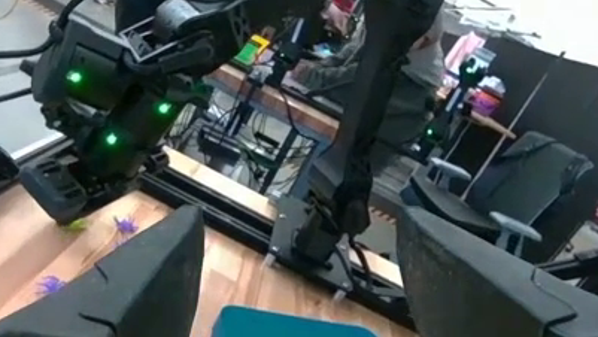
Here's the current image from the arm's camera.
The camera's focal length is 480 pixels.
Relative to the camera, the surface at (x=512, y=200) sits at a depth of 2.61 meters.
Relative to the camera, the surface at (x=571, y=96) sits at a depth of 3.65 meters.
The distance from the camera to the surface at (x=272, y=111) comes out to 1.71 meters.
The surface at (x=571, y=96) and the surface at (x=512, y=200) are 1.54 meters apart.
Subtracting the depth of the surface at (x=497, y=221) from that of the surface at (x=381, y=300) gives -1.73 meters.
